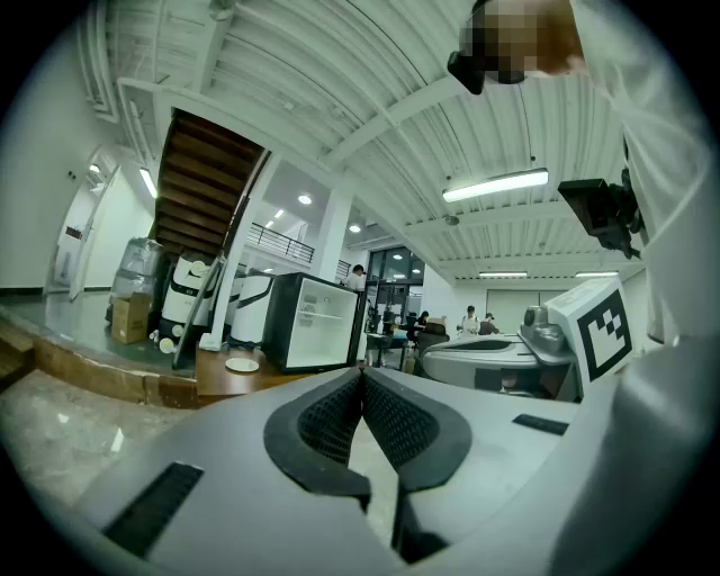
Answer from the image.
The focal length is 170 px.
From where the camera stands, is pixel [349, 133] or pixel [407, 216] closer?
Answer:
pixel [349, 133]
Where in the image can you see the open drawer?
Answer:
can't see any open drawer
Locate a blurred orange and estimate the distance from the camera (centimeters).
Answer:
no blurred orange in this image
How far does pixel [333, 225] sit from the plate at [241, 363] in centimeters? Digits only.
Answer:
223
